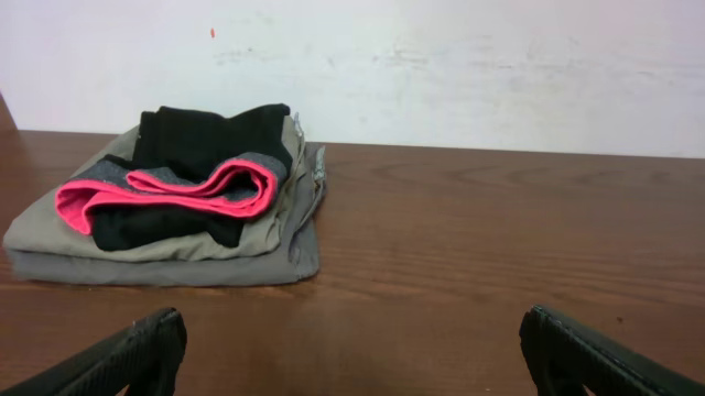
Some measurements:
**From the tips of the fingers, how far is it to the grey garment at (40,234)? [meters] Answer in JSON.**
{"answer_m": 0.343}

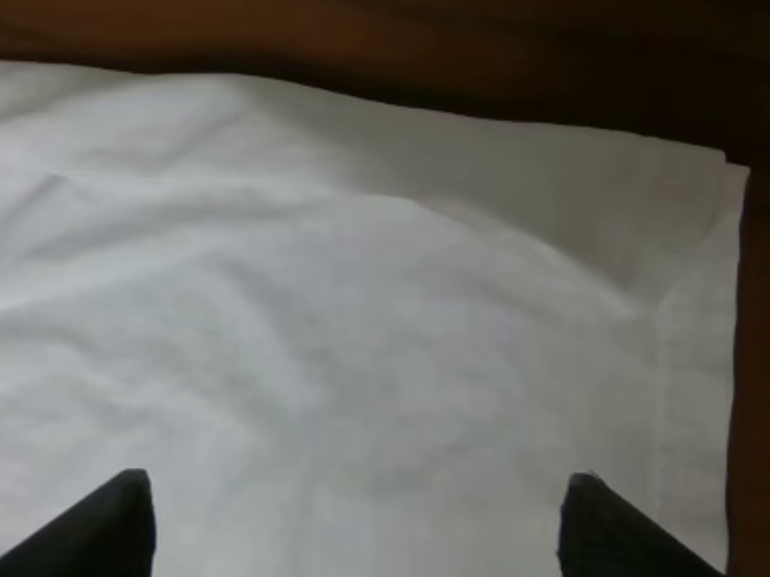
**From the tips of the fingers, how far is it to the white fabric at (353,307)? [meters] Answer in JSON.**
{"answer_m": 0.101}

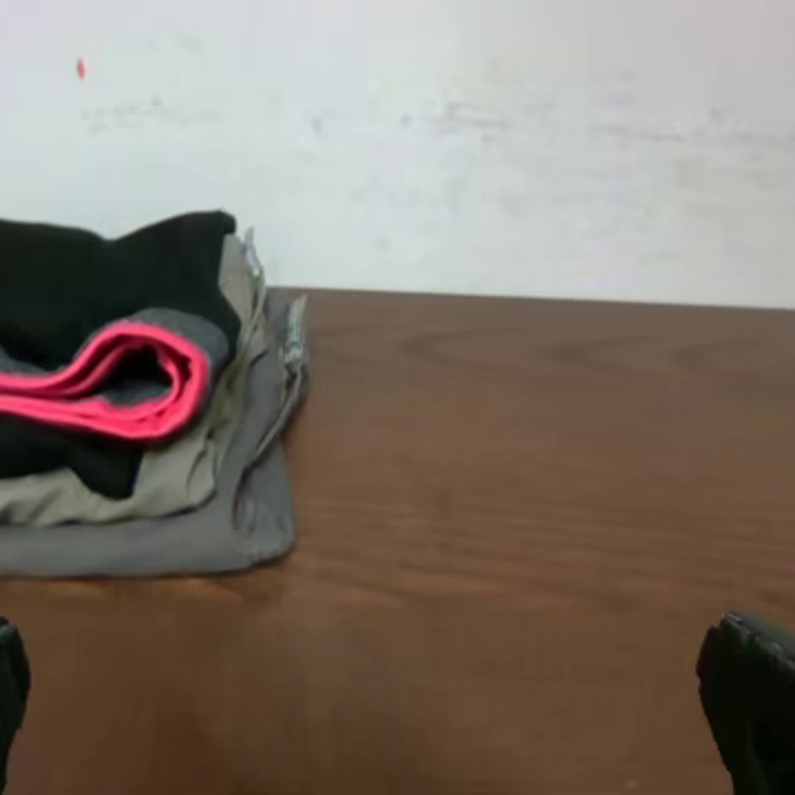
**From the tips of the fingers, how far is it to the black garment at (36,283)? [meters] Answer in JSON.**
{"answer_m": 0.366}

